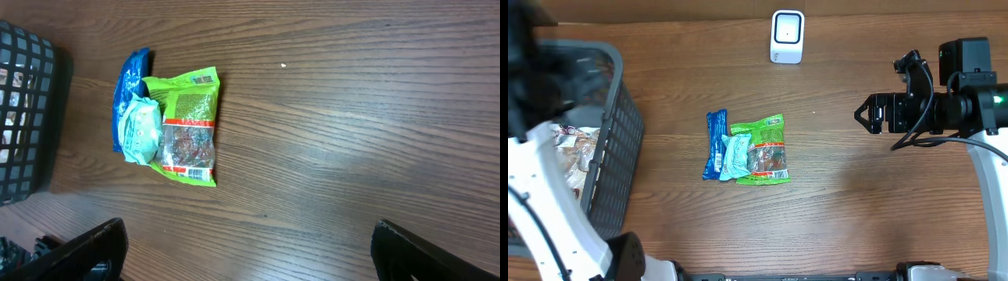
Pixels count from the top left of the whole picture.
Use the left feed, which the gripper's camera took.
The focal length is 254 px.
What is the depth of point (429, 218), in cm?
28.7
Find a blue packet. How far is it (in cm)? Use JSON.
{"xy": [129, 81], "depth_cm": 43.2}
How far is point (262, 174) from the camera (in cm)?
36.9
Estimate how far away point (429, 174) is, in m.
0.287
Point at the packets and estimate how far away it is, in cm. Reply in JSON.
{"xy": [191, 129], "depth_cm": 38.1}
